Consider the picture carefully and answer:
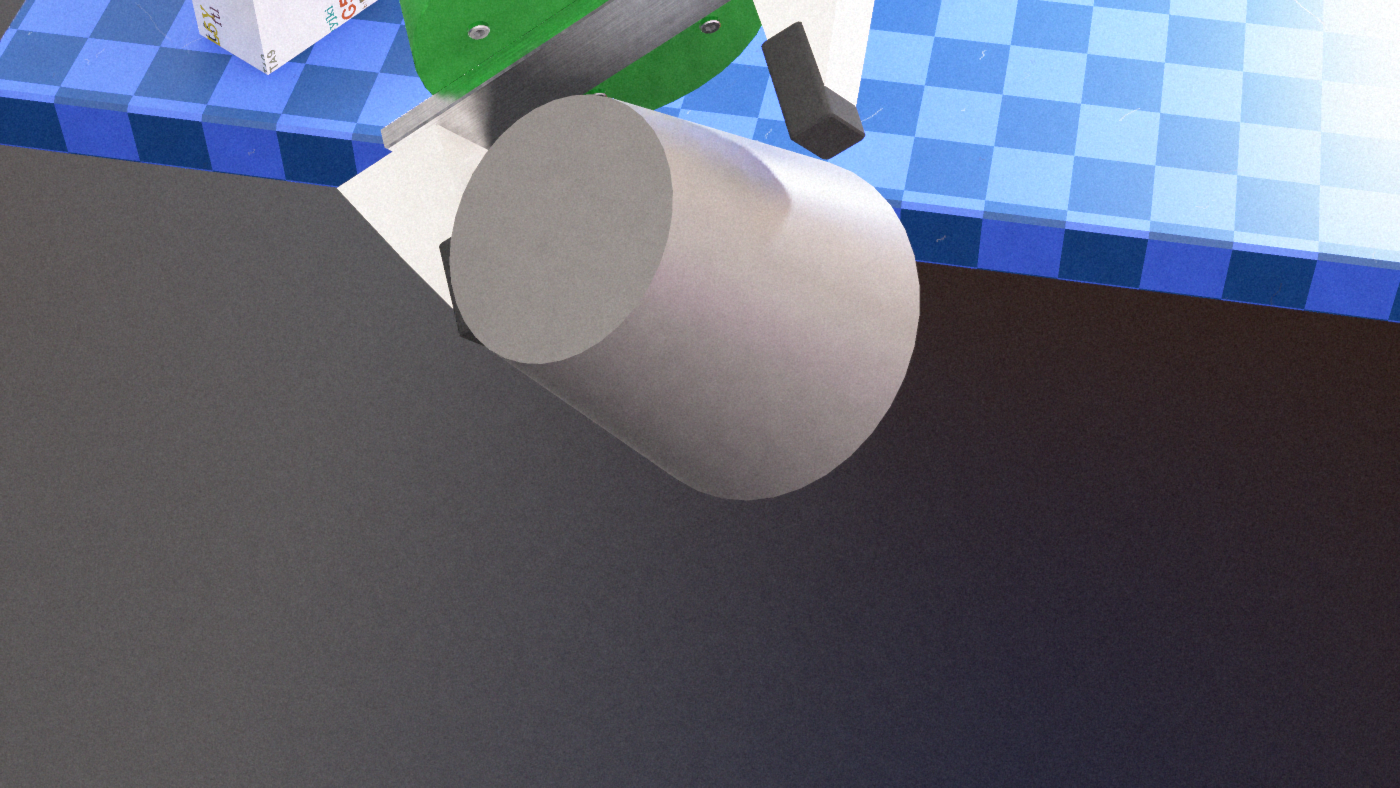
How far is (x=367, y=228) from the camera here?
209.9cm

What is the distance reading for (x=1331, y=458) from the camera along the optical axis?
74.75 inches

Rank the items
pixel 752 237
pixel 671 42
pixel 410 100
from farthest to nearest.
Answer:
pixel 410 100 > pixel 671 42 > pixel 752 237

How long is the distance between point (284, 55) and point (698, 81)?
381 mm

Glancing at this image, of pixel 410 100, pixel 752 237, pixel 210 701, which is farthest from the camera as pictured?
pixel 210 701

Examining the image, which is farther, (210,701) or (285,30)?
(210,701)

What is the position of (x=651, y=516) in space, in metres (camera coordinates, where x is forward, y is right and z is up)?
(1.867, -0.040, -0.101)

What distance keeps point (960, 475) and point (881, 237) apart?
141.5cm

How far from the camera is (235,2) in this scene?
0.87 m

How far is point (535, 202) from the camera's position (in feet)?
1.51

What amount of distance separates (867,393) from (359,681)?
1328 millimetres

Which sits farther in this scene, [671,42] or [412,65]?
[412,65]

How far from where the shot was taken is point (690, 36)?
0.53 m

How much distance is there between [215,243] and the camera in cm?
208.8

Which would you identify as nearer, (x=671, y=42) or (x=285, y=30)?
(x=671, y=42)

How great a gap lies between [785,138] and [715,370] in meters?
0.41

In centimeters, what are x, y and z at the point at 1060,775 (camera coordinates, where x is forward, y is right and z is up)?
(169.6, 26.9, -28.5)

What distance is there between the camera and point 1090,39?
0.89 metres

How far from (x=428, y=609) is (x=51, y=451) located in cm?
37.4

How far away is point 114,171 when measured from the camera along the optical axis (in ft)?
7.07

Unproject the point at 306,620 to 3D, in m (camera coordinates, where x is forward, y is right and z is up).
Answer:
(1.801, -0.312, -0.180)

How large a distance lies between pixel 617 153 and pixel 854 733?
1.31 metres

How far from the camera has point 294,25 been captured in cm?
88.2
